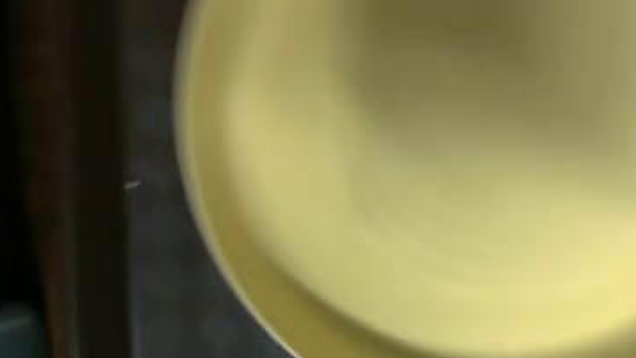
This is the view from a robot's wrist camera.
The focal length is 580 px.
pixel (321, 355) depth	17cm
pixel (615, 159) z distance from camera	17cm
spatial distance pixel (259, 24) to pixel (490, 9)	7cm
